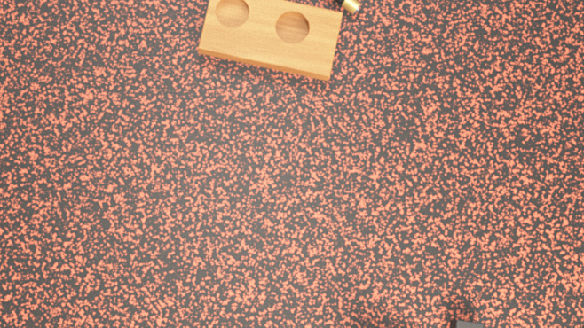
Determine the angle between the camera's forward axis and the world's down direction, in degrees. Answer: 11°.
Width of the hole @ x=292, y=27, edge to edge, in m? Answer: 0.03 metres.
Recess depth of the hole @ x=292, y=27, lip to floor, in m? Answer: 0.01 metres.
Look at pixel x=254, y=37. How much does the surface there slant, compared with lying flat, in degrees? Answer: 0°.
